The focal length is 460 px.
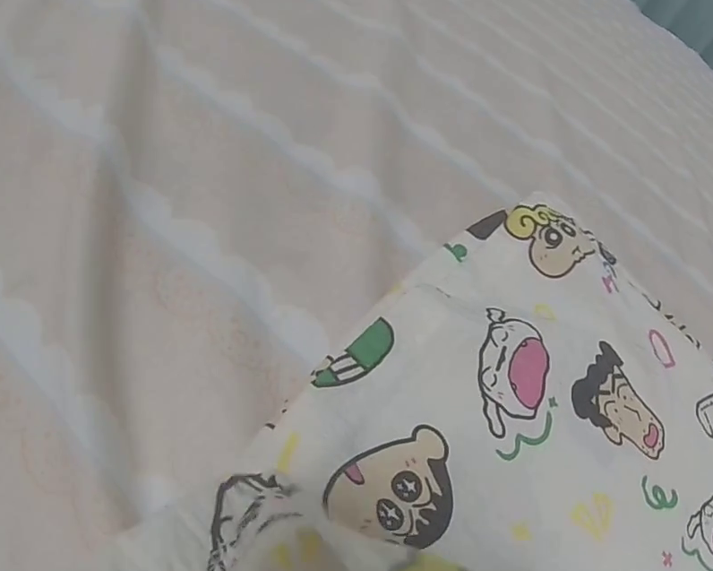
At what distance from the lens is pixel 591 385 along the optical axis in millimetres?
189

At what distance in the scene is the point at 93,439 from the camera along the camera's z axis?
13.2 cm

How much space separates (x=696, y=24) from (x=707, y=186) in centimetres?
98.9

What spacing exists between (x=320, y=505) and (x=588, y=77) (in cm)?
48.4

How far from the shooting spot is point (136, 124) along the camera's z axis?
219mm

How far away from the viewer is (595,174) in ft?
1.019

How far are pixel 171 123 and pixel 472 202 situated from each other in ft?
0.513

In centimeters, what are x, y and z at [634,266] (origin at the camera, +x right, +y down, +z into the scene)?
(17.1, -1.7, 25.7)

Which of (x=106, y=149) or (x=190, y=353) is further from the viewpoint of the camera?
(x=106, y=149)

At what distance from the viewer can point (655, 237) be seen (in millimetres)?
286

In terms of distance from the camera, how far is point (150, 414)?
0.466ft

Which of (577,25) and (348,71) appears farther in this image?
(577,25)

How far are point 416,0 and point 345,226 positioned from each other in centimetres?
31.8

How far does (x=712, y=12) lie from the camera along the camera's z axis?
91.5 centimetres

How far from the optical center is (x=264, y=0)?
0.331 meters

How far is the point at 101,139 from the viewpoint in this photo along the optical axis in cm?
20.4

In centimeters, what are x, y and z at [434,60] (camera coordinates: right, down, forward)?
(5.1, -17.1, 34.1)

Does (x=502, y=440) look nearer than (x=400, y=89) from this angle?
Yes

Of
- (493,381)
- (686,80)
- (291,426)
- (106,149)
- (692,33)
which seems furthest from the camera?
(692,33)

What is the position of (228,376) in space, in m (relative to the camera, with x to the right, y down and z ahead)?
(-0.043, 0.029, 0.155)

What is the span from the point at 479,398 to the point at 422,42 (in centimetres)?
30.2

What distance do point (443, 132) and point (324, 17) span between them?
141mm

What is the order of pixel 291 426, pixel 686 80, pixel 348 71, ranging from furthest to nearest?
pixel 686 80 > pixel 348 71 > pixel 291 426
